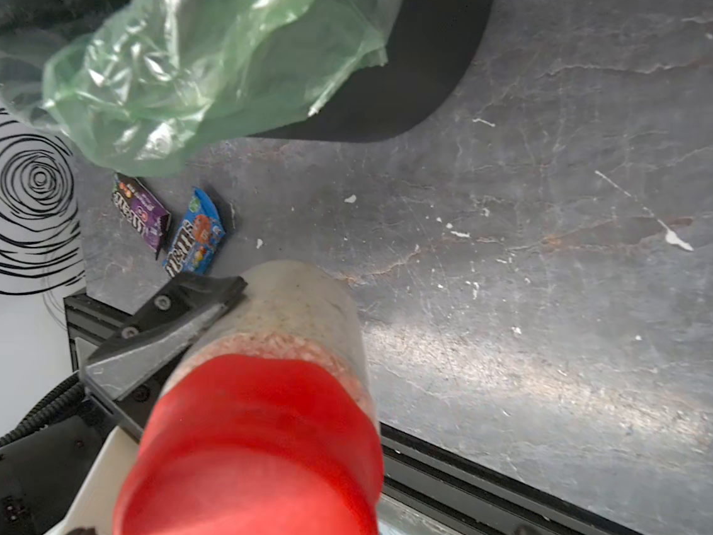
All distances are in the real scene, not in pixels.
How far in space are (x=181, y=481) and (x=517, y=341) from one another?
0.954ft

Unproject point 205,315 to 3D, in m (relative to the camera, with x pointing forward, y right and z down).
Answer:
(0.147, -0.056, 0.016)

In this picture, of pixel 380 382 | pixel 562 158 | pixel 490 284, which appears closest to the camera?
pixel 562 158

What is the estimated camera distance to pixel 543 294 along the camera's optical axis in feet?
1.04

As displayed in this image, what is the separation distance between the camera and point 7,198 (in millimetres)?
579

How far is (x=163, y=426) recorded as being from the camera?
0.09 meters

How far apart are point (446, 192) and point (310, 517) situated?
28.2 centimetres

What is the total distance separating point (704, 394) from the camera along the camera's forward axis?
281mm

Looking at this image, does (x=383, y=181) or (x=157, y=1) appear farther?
(x=383, y=181)

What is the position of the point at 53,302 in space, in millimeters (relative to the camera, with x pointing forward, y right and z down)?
(652, -512, 54)

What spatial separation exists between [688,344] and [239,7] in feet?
1.00

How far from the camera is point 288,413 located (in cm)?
9.5

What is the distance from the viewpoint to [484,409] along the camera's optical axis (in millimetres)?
347

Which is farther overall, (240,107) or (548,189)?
(548,189)

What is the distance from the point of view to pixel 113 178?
21.40 inches

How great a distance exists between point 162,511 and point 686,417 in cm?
32.3

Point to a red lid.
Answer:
(247, 520)

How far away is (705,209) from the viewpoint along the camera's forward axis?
0.891ft
